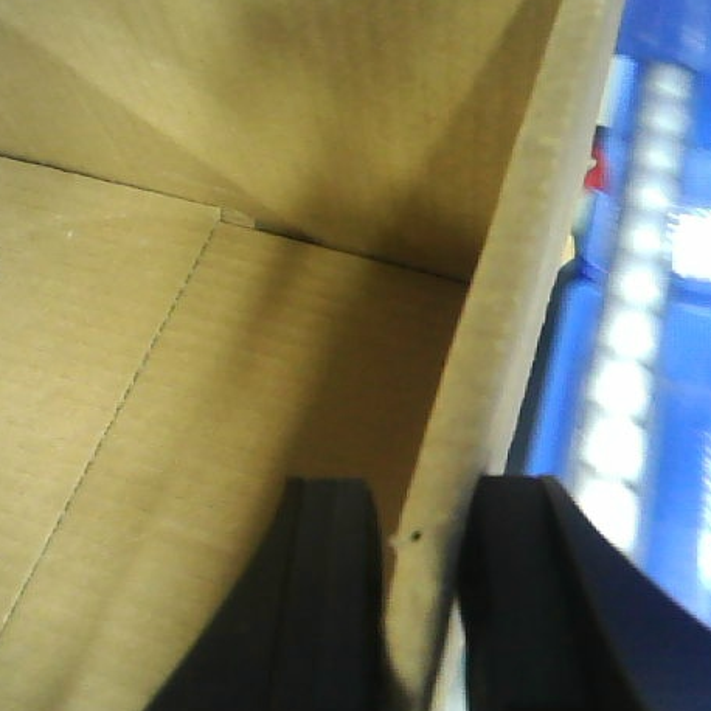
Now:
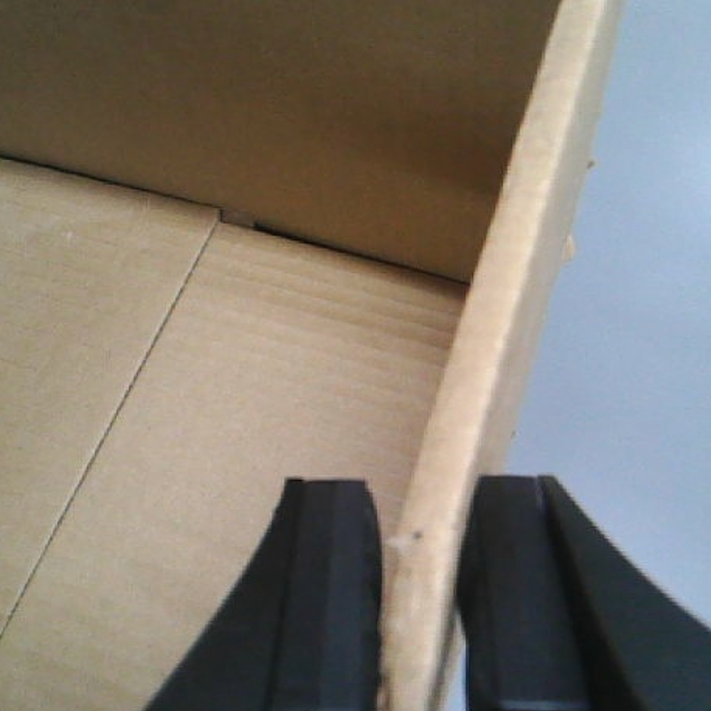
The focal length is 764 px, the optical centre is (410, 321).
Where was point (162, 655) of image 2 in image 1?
[162, 653]
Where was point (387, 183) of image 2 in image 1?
[386, 183]
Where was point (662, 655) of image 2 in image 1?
on the gripper
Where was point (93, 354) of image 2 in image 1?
[94, 353]
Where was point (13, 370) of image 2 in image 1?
[14, 368]
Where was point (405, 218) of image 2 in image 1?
[405, 217]
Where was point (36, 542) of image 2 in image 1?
[37, 540]
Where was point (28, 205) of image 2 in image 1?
[29, 204]
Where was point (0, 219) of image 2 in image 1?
[1, 218]
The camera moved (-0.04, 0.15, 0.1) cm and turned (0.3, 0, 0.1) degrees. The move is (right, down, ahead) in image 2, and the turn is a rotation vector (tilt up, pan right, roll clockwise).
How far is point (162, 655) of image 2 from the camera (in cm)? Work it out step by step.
Same point in image 1: (162, 653)
Lens distortion: small
Corrected for the turn = (162, 653) rotated by (-0.3, 0, -0.1) degrees = (162, 658)
Disparity in y = 658 - 655 = 3 px, too small to triangulate
Depth by eye ≈ 27.1 cm
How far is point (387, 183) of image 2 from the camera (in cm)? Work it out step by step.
Same point in image 1: (386, 183)
Lens distortion: small
Corrected for the turn = (386, 183) rotated by (-0.3, 0, -0.1) degrees = (386, 187)
Disparity in y = 187 - 183 = 4 px, too small to triangulate
Depth by eye ≈ 28.5 cm
